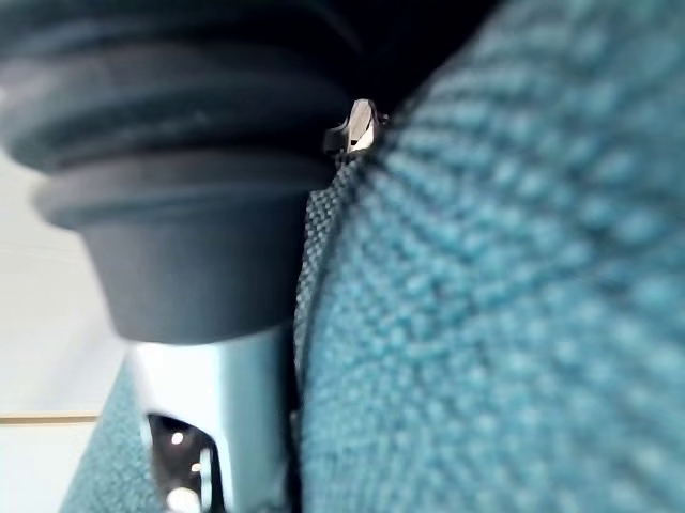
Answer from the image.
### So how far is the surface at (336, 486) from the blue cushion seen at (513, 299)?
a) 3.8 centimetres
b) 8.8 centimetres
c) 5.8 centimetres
c

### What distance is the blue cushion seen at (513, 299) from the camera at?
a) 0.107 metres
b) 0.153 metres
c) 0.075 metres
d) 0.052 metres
d

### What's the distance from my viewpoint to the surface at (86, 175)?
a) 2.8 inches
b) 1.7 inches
a

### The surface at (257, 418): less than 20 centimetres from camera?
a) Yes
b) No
a

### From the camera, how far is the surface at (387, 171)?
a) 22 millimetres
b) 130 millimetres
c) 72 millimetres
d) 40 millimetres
c

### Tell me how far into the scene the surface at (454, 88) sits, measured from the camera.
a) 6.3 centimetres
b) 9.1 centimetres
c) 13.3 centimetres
a

